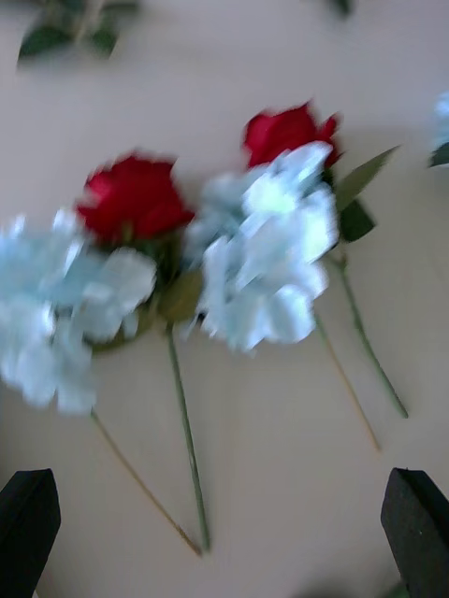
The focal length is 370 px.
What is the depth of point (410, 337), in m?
0.36
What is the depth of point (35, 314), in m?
0.22
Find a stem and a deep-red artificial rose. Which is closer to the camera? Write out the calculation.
Stem: at (201, 514), depth: about 32.2 cm
Deep-red artificial rose: at (144, 196), depth: about 25.9 cm
Comparison: 25.9 < 32.2
Closer: deep-red artificial rose
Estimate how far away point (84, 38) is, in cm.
32.3
